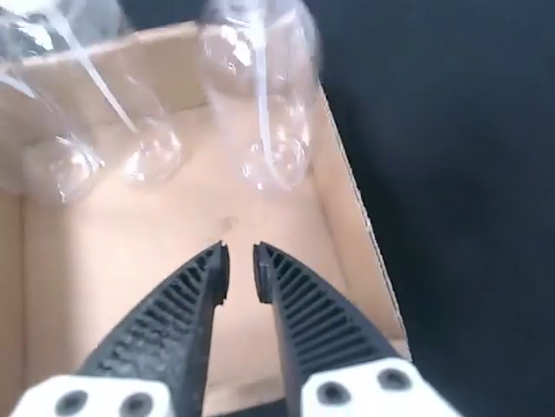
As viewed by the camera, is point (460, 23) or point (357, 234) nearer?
point (357, 234)

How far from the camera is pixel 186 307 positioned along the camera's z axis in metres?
0.098

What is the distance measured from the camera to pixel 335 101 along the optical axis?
20.9 centimetres

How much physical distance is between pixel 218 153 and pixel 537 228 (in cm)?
15.6

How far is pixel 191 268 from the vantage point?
11.3 centimetres

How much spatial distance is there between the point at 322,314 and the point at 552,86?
7.78 inches

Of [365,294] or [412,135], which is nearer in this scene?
[365,294]

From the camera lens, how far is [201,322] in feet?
0.318

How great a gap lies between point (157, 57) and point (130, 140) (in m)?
0.047

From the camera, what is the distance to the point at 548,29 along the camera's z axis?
8.68 inches

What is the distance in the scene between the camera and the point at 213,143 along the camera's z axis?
7.97 inches

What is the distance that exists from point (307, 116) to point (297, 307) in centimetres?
10.5

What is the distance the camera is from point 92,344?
171 millimetres

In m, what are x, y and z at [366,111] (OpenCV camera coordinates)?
(0.049, -0.048, 0.206)

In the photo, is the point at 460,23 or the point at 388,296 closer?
the point at 388,296

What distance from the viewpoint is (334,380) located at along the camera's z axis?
0.076m

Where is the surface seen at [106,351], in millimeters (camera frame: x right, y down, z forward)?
(-36, 32, 85)

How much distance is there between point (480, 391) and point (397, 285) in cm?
5.3

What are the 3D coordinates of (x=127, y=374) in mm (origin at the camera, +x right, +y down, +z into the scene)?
(-29, 34, 79)

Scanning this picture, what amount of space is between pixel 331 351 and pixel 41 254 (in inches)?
6.20

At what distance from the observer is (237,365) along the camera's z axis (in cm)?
16.6
